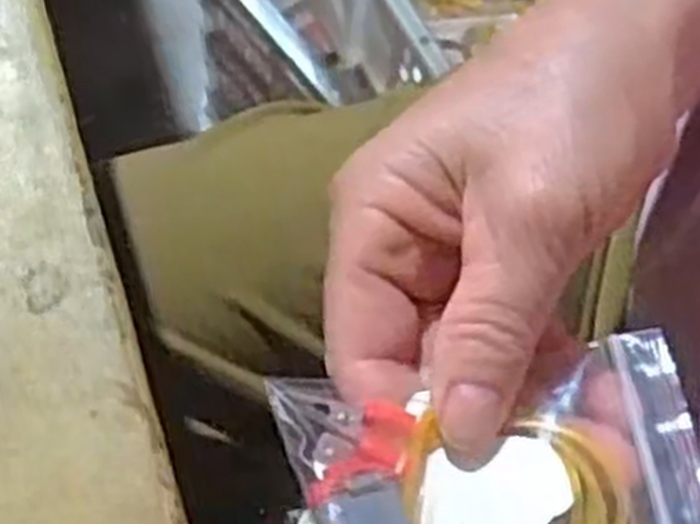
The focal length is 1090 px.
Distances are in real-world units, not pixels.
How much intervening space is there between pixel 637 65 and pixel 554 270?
0.054 m

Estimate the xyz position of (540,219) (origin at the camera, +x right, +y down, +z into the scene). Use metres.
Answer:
(0.043, -0.009, 0.253)

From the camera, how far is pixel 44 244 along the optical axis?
0.901 feet

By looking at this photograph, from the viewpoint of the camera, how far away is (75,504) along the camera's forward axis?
25.1cm

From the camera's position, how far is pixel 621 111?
0.862 feet

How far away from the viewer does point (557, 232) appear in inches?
9.98

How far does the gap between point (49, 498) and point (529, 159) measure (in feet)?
0.451

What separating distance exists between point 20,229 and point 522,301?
0.127 metres

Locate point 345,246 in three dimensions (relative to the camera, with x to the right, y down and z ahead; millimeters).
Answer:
(-1, -4, 270)

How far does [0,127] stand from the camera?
287 millimetres

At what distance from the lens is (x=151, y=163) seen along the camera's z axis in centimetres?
40.3

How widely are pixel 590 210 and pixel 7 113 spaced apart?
0.153 meters

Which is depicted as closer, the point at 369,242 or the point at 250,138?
the point at 369,242

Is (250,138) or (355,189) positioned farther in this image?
(250,138)

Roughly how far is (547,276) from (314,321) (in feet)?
0.483

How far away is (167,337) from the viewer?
14.69 inches

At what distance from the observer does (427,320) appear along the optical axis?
11.14 inches

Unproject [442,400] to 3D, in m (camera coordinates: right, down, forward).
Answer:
(0.022, 0.033, 0.262)

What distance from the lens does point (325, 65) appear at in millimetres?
797

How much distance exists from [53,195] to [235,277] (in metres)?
0.111
